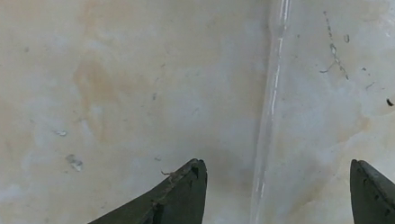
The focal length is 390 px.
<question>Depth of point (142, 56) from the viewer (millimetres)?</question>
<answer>186mm</answer>
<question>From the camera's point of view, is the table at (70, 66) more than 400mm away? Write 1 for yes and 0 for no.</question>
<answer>0</answer>
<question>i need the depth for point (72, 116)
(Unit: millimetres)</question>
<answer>194mm</answer>
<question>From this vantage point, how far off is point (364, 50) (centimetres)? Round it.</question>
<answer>17cm</answer>
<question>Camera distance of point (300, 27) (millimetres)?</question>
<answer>171mm</answer>
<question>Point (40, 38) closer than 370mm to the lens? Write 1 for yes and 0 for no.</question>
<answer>1</answer>
